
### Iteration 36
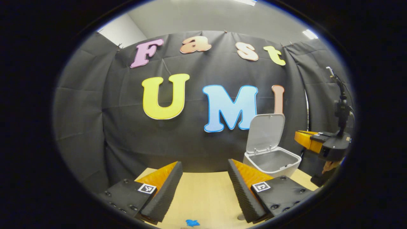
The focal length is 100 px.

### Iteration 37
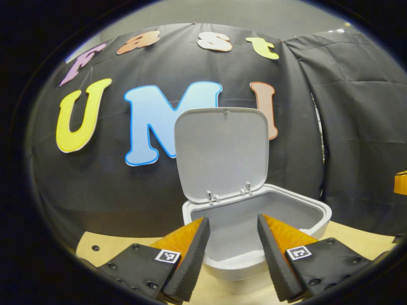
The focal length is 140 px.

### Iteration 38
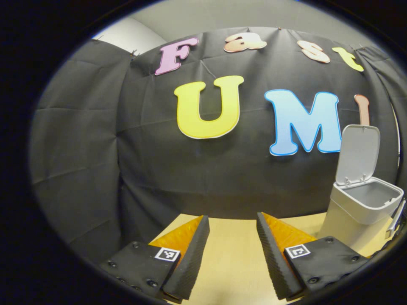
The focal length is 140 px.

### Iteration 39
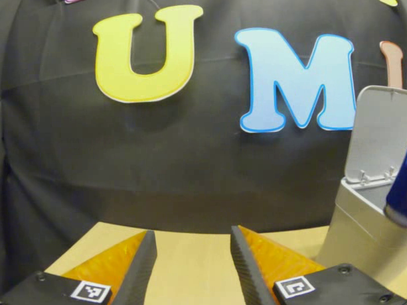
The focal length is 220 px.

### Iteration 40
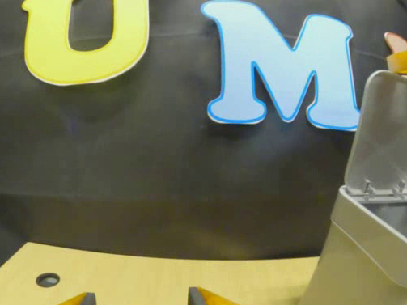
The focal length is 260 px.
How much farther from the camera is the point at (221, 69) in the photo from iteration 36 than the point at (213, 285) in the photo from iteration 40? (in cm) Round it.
12 centimetres
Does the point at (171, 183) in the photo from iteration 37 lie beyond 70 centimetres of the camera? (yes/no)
no
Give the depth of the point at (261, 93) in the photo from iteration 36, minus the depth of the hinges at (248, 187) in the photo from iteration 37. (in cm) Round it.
30 centimetres
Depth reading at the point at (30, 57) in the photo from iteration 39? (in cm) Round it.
55 centimetres
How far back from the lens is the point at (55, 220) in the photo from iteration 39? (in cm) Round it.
67 centimetres
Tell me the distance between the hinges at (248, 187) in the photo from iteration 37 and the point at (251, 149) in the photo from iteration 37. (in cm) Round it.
11 centimetres
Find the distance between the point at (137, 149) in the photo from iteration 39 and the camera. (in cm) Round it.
59 centimetres
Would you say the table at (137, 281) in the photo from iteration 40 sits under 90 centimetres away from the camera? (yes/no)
yes
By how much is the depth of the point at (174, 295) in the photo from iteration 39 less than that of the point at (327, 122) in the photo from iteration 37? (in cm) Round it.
10 centimetres
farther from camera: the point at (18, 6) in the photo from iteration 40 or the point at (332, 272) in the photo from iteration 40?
the point at (18, 6) in the photo from iteration 40
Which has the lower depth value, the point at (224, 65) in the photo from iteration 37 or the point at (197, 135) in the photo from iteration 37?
the point at (197, 135) in the photo from iteration 37
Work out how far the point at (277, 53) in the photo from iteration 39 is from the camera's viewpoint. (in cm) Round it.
50 centimetres
